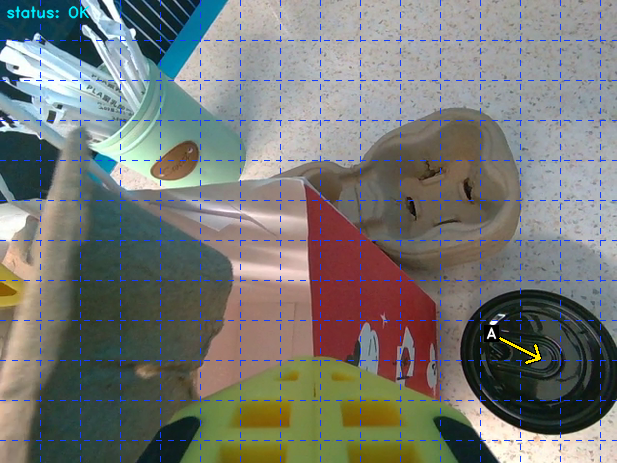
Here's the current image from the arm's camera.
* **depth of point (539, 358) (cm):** 25.5
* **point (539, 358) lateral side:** right
